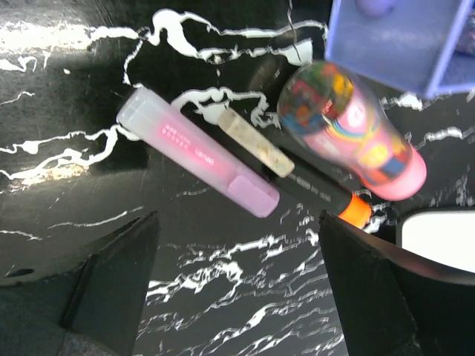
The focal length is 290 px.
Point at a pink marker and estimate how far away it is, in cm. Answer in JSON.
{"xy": [197, 153], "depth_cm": 16.4}
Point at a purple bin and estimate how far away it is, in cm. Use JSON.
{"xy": [401, 37], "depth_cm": 12.8}
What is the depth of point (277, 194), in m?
0.20
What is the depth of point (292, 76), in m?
0.18
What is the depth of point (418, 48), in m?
0.12
